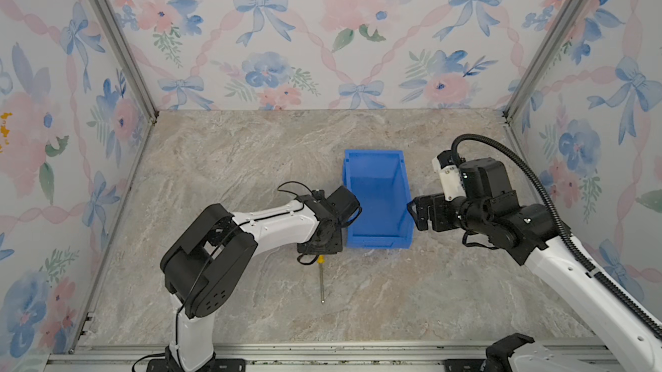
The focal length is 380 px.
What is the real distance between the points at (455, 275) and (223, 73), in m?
0.85
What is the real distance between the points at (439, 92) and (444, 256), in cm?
53.2
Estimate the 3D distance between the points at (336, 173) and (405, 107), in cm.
36.1
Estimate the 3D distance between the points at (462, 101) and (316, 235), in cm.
80.3
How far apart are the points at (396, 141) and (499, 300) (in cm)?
50.7
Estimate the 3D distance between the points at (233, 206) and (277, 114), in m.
0.36
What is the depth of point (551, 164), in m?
1.06
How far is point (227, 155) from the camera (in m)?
1.12
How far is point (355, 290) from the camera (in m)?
0.87
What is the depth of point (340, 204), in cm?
75.0
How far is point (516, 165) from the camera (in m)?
0.53
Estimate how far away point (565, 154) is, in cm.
100.5
